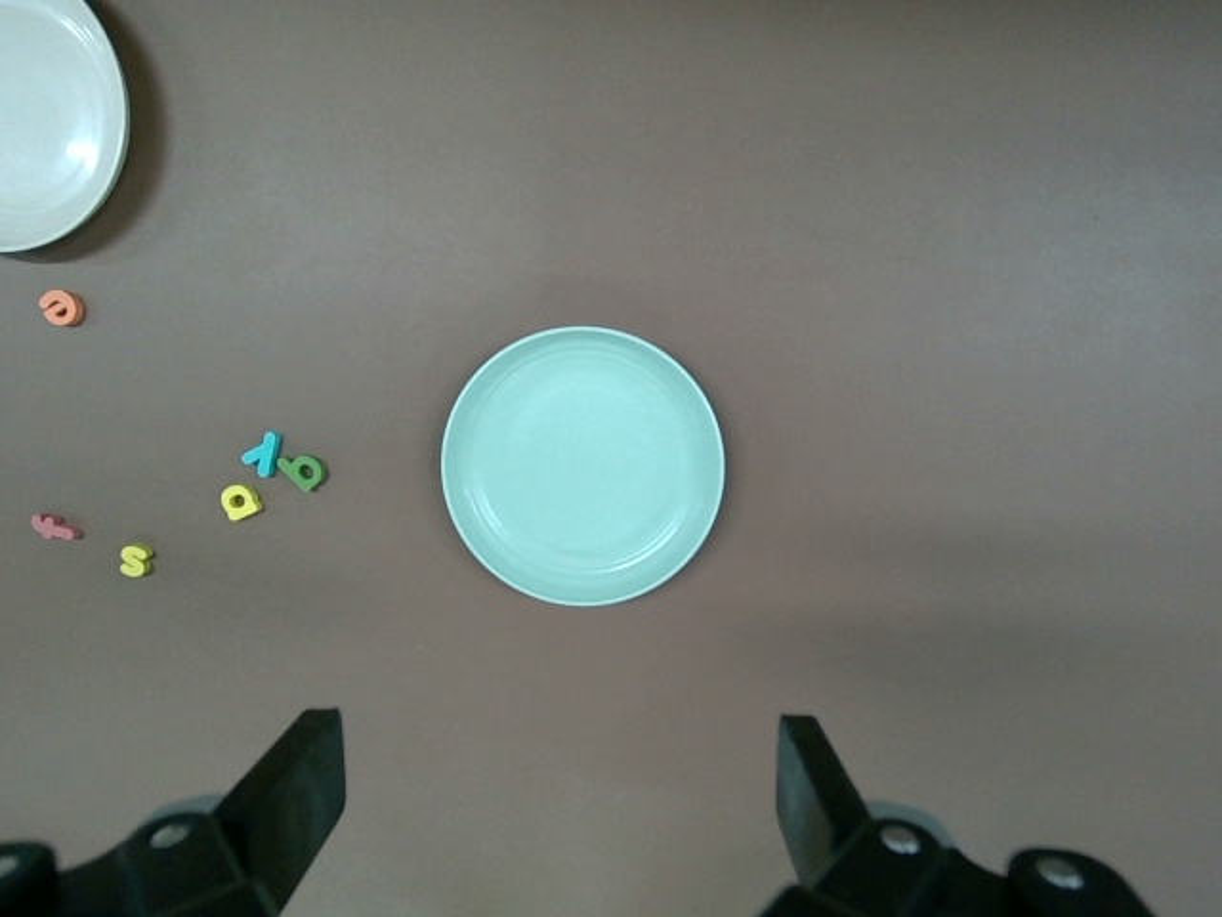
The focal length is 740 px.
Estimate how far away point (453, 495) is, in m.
0.53
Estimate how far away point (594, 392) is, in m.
0.53
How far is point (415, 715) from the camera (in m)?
0.58
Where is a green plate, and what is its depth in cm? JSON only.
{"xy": [583, 467], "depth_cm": 53.8}
